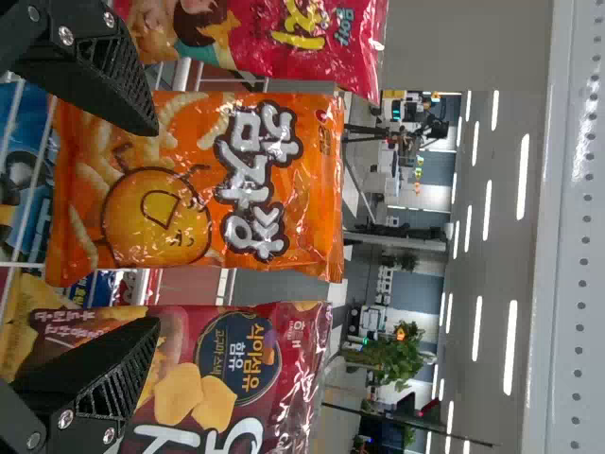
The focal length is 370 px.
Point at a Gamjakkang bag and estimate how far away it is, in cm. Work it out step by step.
Location: (203, 189)
Opposite edges: (55, 189), (343, 187)
Size in the image = √((343 - 55)² + (189 - 187)²) = 288 px
Physical size ≈ 21.5 cm
Distance = focal length · physical size / size in the image = 370 · 21.5 / 288 = 27.6 cm
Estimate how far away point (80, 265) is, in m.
0.264
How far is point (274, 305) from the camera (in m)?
0.304
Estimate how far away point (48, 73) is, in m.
0.114
